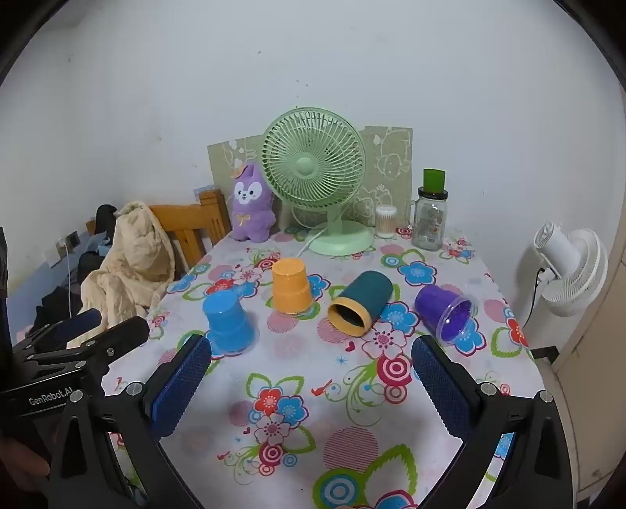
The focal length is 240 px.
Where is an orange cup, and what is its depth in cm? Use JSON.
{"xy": [292, 286], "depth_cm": 36.9}
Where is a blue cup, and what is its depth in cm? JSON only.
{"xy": [229, 322], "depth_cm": 30.9}
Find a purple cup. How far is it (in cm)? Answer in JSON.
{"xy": [446, 313], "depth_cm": 27.3}
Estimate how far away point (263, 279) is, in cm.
50.0
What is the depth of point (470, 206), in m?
0.575
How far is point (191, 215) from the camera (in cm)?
73.3
